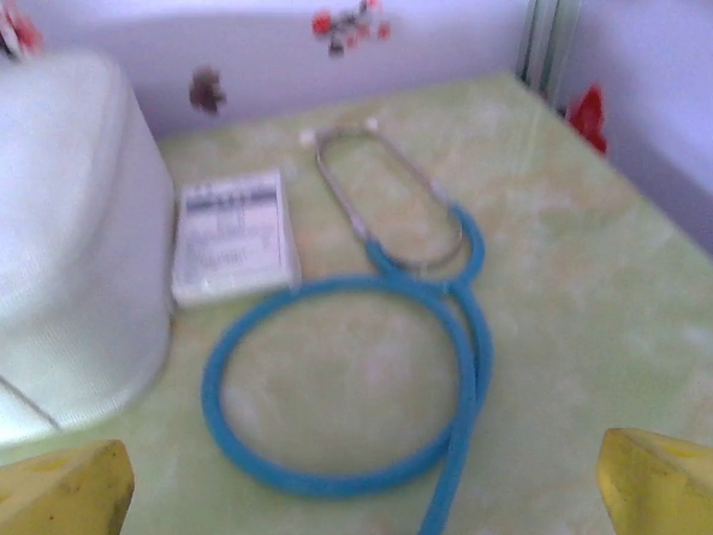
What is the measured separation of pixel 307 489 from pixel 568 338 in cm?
15.1

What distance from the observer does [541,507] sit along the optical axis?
0.618 ft

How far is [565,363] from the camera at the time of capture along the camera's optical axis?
23.3 cm

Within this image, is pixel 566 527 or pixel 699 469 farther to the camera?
pixel 566 527

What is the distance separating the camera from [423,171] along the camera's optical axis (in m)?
0.350

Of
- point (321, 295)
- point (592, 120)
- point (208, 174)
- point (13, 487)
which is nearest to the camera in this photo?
point (13, 487)

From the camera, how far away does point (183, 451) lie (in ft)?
0.709

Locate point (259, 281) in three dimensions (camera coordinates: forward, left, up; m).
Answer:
(0.266, 0.055, -0.008)

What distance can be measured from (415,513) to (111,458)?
0.140 meters

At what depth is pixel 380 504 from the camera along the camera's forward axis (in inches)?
7.61

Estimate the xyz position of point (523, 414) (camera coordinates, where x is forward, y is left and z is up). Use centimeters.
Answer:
(21.6, -7.8, -6.8)

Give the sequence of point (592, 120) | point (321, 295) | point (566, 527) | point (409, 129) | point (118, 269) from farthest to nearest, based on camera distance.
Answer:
1. point (592, 120)
2. point (409, 129)
3. point (321, 295)
4. point (118, 269)
5. point (566, 527)

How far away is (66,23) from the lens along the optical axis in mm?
361

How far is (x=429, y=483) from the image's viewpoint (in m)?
0.198

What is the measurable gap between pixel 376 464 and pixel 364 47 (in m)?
0.361

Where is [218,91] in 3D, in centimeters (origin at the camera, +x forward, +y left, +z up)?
(41.9, 12.4, 15.7)

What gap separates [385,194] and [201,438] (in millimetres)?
199

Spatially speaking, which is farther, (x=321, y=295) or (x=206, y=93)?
(x=206, y=93)

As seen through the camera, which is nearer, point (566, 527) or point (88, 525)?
point (88, 525)

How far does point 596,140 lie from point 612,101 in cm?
3.8

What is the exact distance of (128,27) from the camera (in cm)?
37.2

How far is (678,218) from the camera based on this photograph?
1.152ft

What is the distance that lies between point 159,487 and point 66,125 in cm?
18.6
